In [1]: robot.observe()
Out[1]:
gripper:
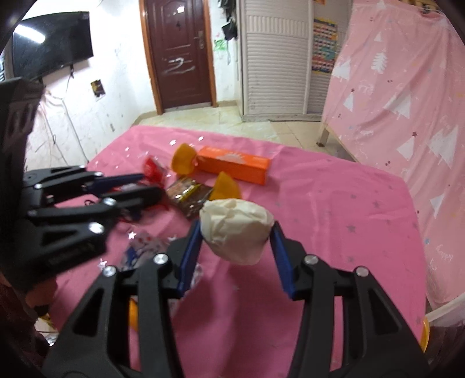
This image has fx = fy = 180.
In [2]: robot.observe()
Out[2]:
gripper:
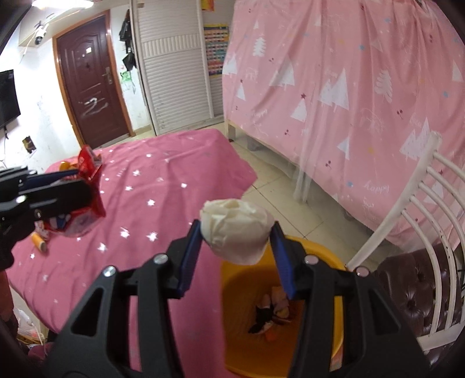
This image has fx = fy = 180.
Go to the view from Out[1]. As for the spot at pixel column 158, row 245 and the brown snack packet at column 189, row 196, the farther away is the brown snack packet at column 189, row 196.
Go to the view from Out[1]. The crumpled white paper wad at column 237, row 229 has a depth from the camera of 95 mm.
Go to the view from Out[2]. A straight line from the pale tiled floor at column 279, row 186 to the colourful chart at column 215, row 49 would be 1767 mm long.
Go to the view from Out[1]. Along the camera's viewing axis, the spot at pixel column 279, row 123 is 1928 mm out.
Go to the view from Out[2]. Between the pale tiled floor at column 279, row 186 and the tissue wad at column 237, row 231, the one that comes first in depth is the tissue wad.
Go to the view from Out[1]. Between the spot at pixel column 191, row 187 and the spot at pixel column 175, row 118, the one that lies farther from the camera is the spot at pixel column 175, row 118.
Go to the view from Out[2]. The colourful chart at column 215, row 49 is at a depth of 1705 mm.
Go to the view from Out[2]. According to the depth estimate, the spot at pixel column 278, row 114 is 1108 mm from the camera.
